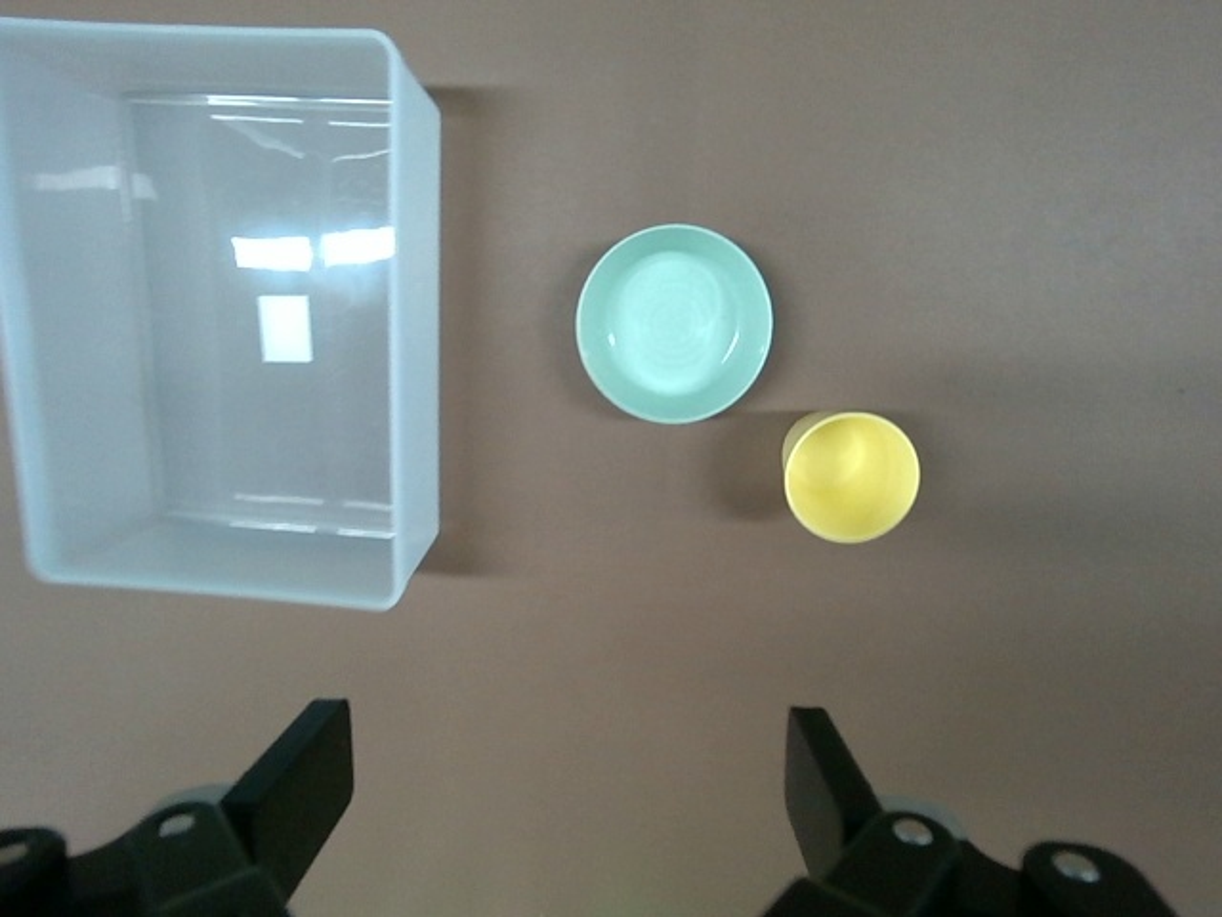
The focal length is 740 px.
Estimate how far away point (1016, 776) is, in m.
0.549
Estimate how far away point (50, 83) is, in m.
0.443
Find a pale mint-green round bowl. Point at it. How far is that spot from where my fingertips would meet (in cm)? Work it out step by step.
Where the fingertips would meet: at (570, 746), depth: about 16.4 cm
Pale mint-green round bowl: at (673, 306), depth: about 49.4 cm
Forward = object depth - fingertip depth = 49.4 - 16.4 = 33.0 cm
Right of the fingertips: about 4.8 cm
Down from the fingertips: about -16.9 cm
Distance = sqrt(forward^2 + right^2 + down^2) = sqrt(33.0^2 + 4.8^2 + (-16.9)^2) = 37.4 cm
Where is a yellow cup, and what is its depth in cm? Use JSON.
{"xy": [850, 463], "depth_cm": 49.9}
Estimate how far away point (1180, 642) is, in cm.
51.8
